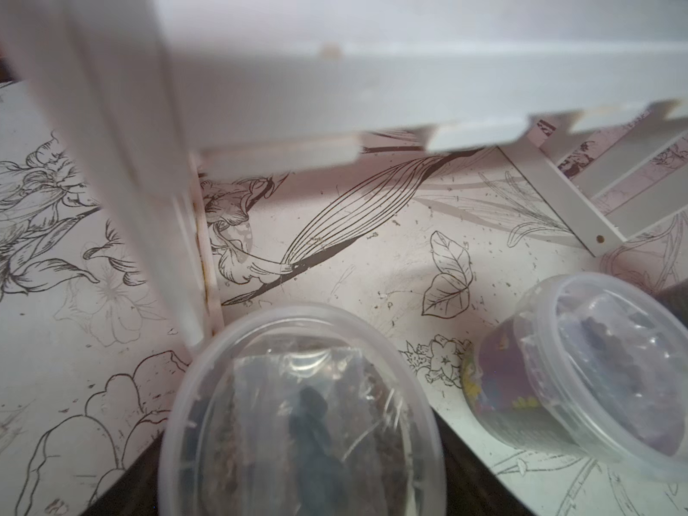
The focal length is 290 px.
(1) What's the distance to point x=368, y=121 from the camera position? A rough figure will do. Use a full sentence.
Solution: The distance from the camera to point x=368, y=121 comes out to 4 cm.
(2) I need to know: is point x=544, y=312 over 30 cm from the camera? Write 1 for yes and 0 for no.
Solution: 0
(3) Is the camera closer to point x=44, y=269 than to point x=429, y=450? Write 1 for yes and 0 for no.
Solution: 0
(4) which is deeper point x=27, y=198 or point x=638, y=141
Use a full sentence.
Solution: As for point x=27, y=198 and point x=638, y=141, the farther away is point x=638, y=141.
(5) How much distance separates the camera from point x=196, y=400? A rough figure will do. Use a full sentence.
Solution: Point x=196, y=400 has a depth from the camera of 7 cm.
